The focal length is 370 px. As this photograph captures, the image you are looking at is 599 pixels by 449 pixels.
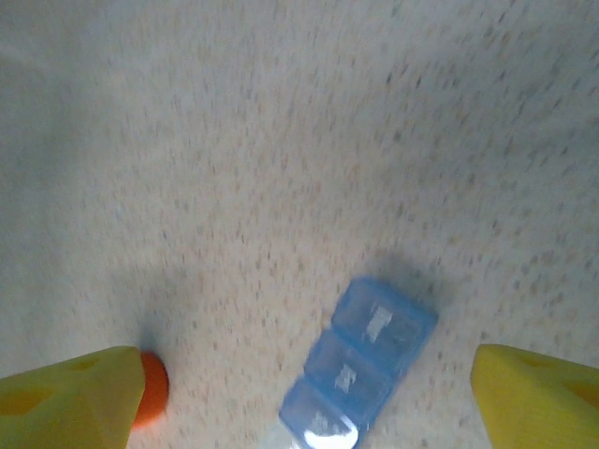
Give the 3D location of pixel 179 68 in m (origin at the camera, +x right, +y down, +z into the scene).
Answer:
(-0.097, -0.127, 0.290)

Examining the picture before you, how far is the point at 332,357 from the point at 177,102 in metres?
0.23

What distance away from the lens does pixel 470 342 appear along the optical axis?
15.7 centimetres

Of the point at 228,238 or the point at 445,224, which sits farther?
the point at 228,238

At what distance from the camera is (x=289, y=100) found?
0.22 m

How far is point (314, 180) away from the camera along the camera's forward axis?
0.686ft

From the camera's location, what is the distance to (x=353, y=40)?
0.20 metres

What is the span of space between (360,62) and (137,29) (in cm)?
24.3

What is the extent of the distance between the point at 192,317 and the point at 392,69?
0.20 meters

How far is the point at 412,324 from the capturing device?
0.498 ft

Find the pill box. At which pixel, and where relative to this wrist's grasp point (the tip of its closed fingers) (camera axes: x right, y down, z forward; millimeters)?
(360, 360), offset (25, 24, 68)

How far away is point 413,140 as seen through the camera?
0.585ft

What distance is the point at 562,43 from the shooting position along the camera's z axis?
147 mm

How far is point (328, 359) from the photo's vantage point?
170 mm

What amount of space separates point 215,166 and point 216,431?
17.6 cm

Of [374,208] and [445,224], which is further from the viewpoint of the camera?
[374,208]

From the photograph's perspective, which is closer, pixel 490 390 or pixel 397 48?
pixel 490 390

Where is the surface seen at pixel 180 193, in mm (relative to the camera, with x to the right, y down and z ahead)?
(-91, -26, 276)
